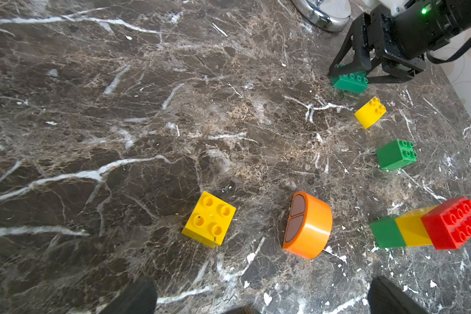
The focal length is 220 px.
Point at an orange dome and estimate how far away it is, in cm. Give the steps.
Pixel: (309, 229)
Edges: (287, 221), (331, 231)
Span in the image = sqrt((331 - 287)**2 + (231 - 221)**2) = 45 px
True span ~ 4.6 cm
Depth = focal length * true span / span in the image = 220 * 4.6 / 45 = 22.5 cm
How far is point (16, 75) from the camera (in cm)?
18.8
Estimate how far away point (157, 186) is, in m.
0.203
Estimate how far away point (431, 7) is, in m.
0.241
